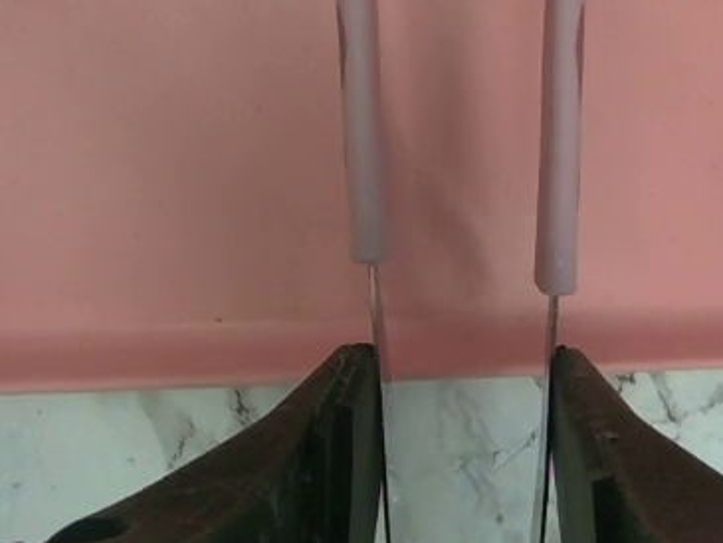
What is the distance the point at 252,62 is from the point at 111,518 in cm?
10.9

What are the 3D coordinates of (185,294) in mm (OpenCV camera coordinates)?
(-34, 4, 180)

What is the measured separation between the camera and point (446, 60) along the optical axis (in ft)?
0.560

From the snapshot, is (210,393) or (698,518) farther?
(210,393)

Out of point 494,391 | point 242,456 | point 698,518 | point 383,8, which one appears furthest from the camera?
point 494,391

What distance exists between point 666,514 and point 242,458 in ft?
0.150

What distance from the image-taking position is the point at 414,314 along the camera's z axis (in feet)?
0.598

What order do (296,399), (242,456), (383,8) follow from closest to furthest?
1. (242,456)
2. (296,399)
3. (383,8)

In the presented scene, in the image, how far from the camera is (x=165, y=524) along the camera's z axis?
76mm

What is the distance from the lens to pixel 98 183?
175mm

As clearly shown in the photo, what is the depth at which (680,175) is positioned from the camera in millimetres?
177

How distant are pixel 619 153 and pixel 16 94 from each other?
11.8 cm

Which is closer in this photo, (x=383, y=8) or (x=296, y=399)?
(x=296, y=399)

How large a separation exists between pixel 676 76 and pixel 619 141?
0.018 m

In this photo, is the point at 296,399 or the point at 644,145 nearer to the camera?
the point at 296,399

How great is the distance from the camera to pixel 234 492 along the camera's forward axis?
86 mm

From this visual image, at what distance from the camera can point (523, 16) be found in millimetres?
169

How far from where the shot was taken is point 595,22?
6.67 inches

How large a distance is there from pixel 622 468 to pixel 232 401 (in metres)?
0.115

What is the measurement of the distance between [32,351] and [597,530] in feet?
0.452

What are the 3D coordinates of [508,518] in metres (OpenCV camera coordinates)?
(0.034, 0.057, 0.197)

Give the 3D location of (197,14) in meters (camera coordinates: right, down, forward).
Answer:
(-0.030, -0.048, 0.168)

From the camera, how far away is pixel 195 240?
178 millimetres
